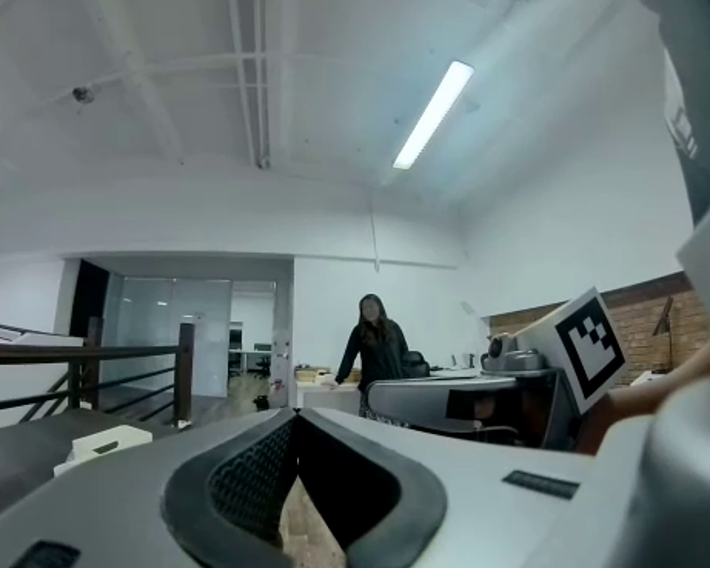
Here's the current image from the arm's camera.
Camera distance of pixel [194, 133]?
223 centimetres from the camera.
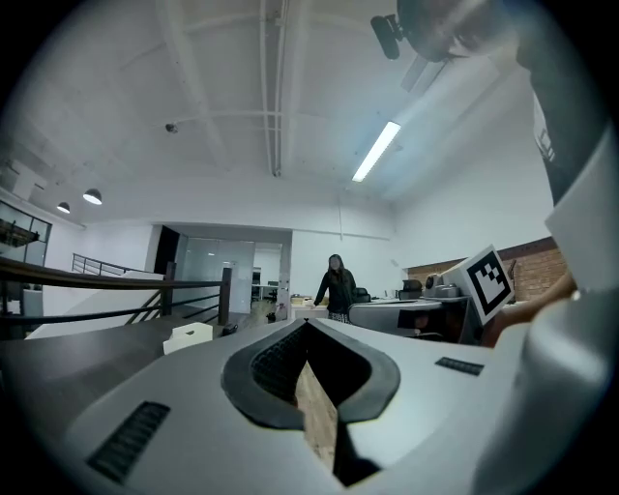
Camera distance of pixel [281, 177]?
318 centimetres from the camera.
